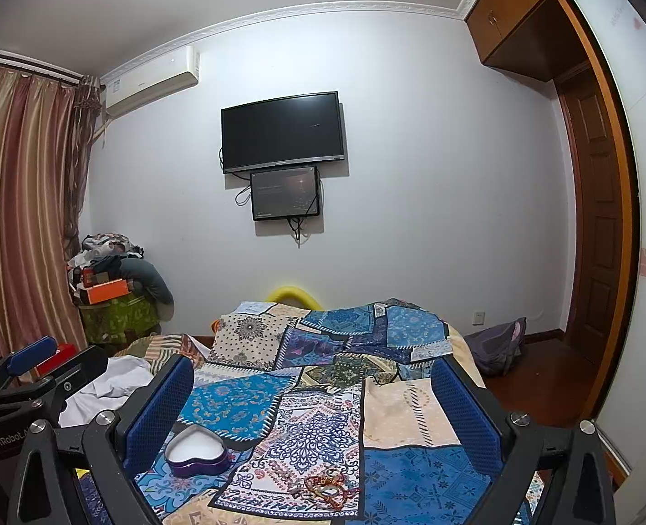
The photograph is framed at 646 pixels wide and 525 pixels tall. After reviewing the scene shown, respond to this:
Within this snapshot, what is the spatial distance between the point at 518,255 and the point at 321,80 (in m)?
1.73

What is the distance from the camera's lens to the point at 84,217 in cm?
168.9

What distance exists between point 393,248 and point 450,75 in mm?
1286

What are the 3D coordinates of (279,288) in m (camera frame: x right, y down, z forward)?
(-0.272, 0.161, 1.736)

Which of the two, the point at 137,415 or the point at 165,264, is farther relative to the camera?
the point at 165,264

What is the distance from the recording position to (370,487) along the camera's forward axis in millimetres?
250

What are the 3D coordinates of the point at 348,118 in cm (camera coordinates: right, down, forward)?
(15.9, -87.9, 155.0)

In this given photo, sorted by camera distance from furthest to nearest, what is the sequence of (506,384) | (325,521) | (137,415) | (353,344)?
(506,384) > (353,344) > (325,521) > (137,415)

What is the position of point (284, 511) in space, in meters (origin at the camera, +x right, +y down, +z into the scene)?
(-0.038, 0.271, 0.215)

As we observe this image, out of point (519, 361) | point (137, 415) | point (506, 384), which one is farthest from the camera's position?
point (519, 361)

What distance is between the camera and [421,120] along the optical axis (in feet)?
4.97

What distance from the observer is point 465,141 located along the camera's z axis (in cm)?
151.1

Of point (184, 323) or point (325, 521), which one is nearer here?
point (325, 521)

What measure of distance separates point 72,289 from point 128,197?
806mm

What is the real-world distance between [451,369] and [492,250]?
6.032ft

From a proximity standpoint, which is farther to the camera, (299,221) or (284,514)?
(299,221)

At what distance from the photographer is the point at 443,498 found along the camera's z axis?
8.54 inches

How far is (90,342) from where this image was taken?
139.0cm

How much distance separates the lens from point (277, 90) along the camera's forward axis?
1.55 meters

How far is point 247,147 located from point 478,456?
5.693 ft

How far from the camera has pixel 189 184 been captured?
167.4cm

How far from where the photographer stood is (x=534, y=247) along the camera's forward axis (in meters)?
1.56

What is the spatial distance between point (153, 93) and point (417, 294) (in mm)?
2373
